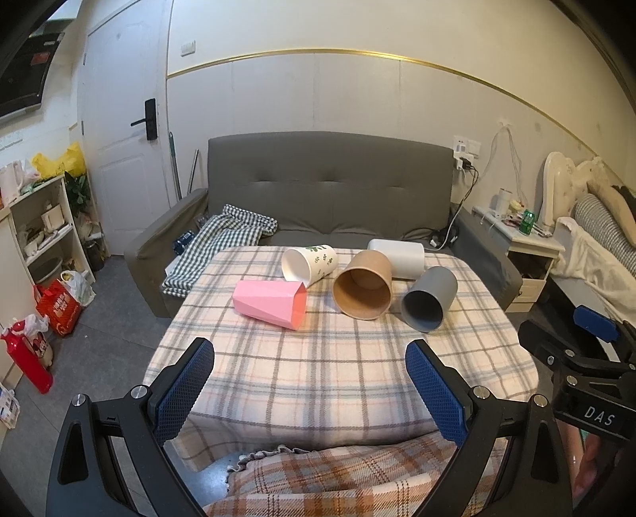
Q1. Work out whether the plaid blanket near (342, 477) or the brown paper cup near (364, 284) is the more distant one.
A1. the brown paper cup

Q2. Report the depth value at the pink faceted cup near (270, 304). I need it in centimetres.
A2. roughly 31.8 cm

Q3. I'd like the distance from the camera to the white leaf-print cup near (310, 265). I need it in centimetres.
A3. roughly 38.4 cm

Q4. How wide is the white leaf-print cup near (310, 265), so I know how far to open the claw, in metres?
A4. roughly 0.063 m

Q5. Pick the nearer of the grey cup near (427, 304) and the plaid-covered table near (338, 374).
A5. the plaid-covered table

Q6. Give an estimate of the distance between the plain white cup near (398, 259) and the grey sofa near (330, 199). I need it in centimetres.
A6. roughly 68.9 cm

